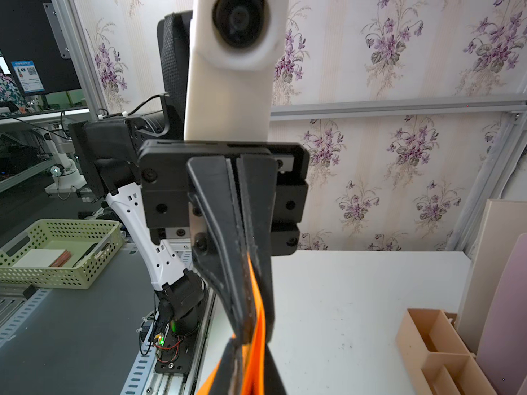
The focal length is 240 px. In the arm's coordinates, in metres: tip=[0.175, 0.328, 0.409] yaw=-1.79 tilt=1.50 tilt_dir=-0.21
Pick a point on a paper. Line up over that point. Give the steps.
Paper: at (253, 390)
Going straight down, the gripper lands at: (243, 353)
Gap right in the picture: about 0.004 m
Gap up in the picture: about -0.021 m
Picture right, in the arm's axes = (cos(yaw), sin(yaw)) = (cos(-1.79), sin(-1.79)) = (-0.217, -0.976)
Picture up, in the arm's axes = (-sin(yaw), cos(yaw)) = (0.976, -0.217)
Move = gap right * picture right + gap up * picture up = 0.004 * (-0.217, -0.976) + (-0.021) * (0.976, -0.217) = (-0.021, 0.001) m
New position = tip + move = (0.175, 0.328) + (-0.021, 0.001) = (0.154, 0.329) m
Length of the move = sqrt((-0.021)^2 + 0.001^2) = 0.021 m
Lined up already (within 0.02 m)? 0.021 >= 0.02, so no
